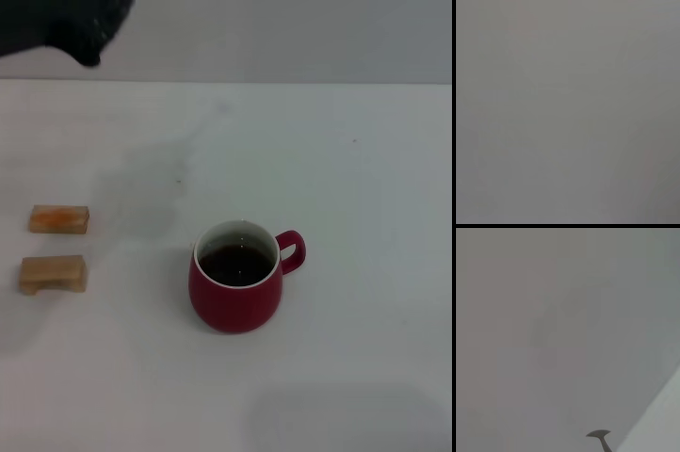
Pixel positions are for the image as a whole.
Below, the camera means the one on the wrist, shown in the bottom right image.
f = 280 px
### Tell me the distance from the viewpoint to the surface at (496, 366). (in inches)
13.8 in

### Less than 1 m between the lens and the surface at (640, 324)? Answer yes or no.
Yes

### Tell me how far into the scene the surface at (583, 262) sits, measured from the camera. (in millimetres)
432 mm

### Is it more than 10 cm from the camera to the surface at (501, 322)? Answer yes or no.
Yes

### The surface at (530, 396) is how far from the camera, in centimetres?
40.0 cm

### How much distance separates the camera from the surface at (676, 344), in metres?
0.678 m

